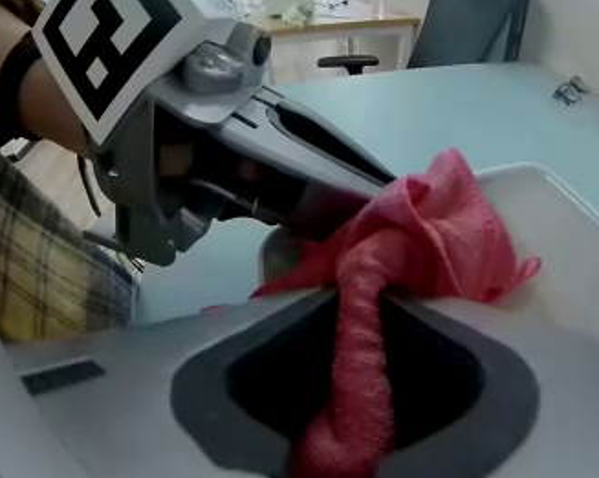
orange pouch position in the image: Orange pouch not visible
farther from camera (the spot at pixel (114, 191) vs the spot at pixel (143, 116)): The spot at pixel (114, 191)
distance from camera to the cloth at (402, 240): 10.9 cm
